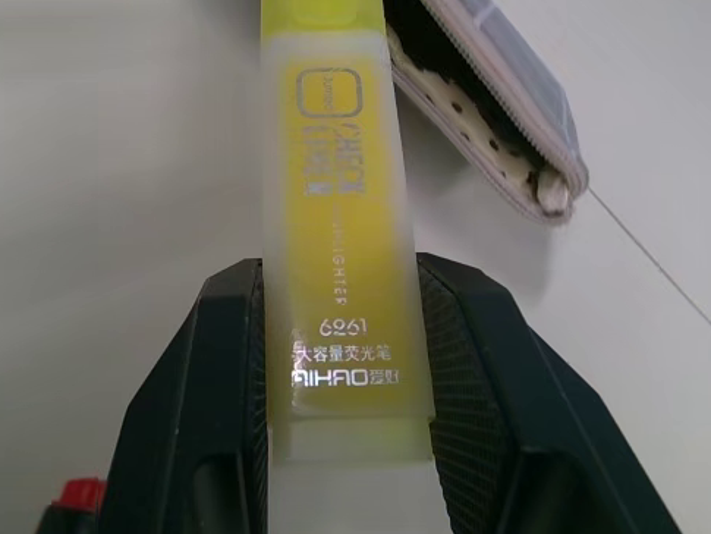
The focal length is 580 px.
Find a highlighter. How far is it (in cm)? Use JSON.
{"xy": [349, 385], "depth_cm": 7.8}
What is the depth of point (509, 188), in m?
0.16
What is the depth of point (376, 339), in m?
0.08
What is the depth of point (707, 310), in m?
0.22
